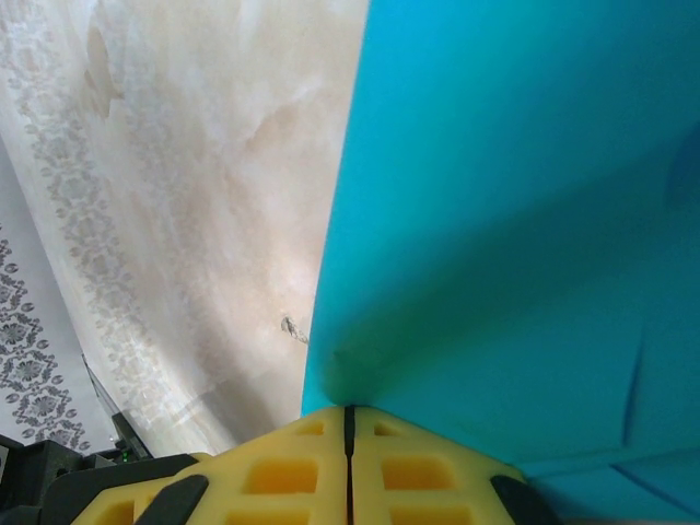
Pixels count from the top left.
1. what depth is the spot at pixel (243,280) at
about 0.119 meters
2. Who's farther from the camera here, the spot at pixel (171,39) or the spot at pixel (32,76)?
the spot at pixel (32,76)
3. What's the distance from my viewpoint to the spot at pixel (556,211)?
about 0.048 meters
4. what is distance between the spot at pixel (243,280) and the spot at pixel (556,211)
about 0.089 meters
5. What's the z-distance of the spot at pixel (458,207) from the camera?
about 0.056 meters
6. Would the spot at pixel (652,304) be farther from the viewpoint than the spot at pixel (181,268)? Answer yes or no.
no
